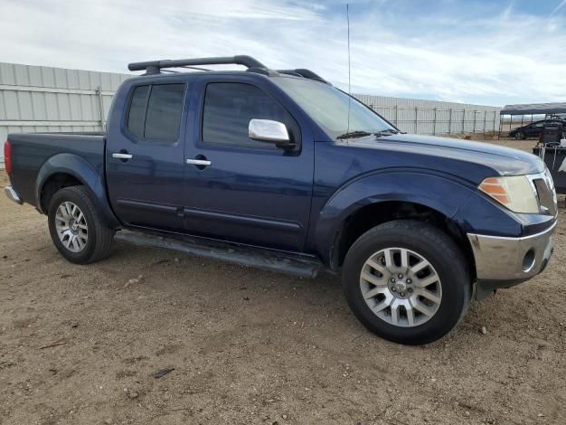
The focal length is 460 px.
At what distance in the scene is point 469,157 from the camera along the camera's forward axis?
299cm

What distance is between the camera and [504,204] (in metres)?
2.79

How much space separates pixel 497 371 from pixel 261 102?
8.18 ft

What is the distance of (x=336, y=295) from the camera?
3.99m

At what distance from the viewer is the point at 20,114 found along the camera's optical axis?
11.7m

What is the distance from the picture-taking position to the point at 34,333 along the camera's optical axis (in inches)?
132

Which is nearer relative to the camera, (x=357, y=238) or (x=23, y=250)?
(x=357, y=238)

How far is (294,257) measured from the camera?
11.7ft

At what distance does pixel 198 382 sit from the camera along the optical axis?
2691 mm

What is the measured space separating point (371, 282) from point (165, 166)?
203 cm

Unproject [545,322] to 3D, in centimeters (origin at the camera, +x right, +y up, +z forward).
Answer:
(197, -82, 342)

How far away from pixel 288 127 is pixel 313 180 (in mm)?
452

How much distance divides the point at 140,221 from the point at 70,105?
10.2m

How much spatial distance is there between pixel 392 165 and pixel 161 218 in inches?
84.7

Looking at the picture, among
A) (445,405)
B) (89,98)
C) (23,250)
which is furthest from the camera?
(89,98)

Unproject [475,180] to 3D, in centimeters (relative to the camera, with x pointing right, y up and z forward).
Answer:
(119, 20, 282)

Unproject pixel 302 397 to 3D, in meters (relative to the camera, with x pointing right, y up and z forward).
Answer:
(0.11, -1.03, 2.54)

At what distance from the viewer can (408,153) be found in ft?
10.00

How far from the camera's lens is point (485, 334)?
10.7 ft

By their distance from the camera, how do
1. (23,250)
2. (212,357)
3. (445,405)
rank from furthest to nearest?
(23,250) > (212,357) > (445,405)

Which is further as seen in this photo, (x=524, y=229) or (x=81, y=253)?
(x=81, y=253)

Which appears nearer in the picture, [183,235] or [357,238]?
[357,238]

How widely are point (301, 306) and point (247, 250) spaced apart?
2.11 ft
